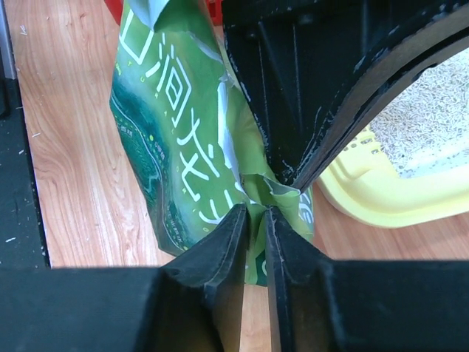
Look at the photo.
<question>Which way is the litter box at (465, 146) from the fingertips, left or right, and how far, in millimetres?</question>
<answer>right: 278 mm</answer>
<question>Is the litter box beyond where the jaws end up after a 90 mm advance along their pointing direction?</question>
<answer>yes</answer>
